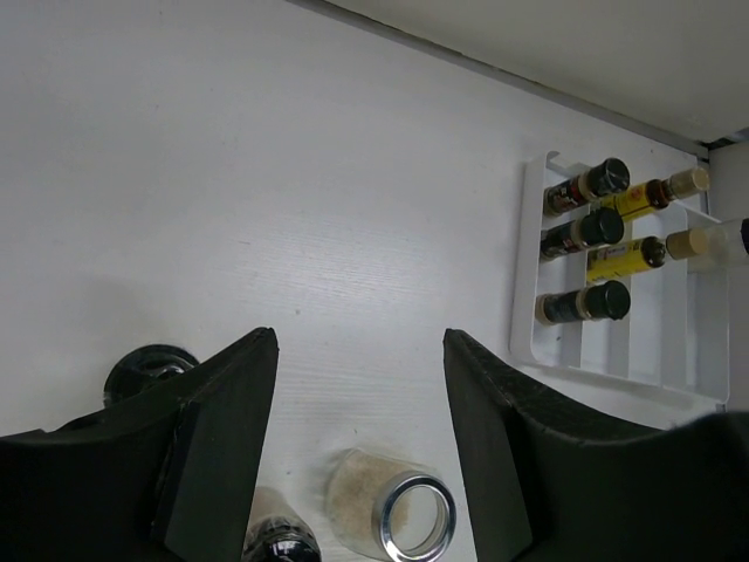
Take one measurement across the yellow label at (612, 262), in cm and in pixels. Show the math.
Actual size ≈ 6.6 cm
Opposite edges: (587, 269), (642, 255)
Apparent size = sqrt((642 - 587)^2 + (269 - 255)^2) = 57 px
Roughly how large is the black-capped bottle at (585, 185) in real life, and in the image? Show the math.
Actual size ≈ 10.1 cm
Opposite edges: (543, 201), (627, 170)
Apparent size = sqrt((627 - 543)^2 + (201 - 170)^2) = 90 px
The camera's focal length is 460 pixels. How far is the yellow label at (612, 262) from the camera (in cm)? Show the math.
Depth = focal length * actual size / apparent size = 460 * 6.6 / 57 = 53.3 cm
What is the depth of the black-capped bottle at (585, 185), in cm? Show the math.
Depth = focal length * actual size / apparent size = 460 * 10.1 / 90 = 51.6 cm
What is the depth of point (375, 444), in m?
0.452
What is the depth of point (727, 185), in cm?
77.8
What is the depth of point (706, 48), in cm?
55.4
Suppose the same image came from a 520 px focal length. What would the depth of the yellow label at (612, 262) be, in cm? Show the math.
Depth = focal length * actual size / apparent size = 520 * 6.6 / 57 = 60.2 cm
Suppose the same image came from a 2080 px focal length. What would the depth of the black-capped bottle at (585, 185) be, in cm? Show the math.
Depth = focal length * actual size / apparent size = 2080 * 10.1 / 90 = 233.4 cm
